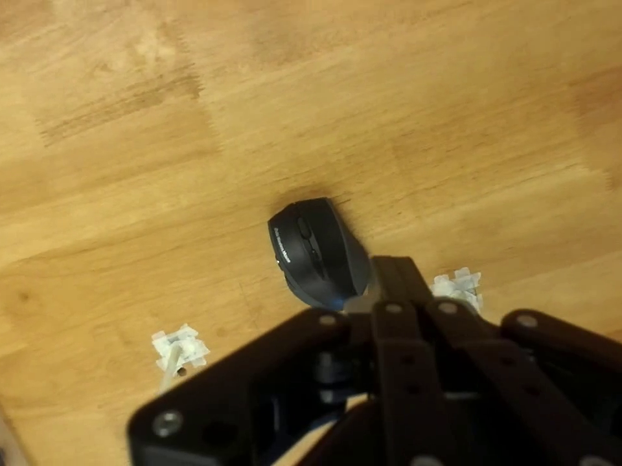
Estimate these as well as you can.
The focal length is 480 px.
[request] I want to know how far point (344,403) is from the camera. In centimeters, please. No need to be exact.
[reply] about 13 cm
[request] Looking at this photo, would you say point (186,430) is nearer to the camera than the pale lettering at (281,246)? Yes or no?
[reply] yes
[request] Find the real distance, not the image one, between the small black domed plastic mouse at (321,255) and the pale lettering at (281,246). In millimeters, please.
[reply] about 33 mm
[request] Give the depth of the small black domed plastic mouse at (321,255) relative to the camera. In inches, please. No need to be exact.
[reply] about 15 in
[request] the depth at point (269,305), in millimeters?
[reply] about 424 mm
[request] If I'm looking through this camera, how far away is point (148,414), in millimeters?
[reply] about 87 mm
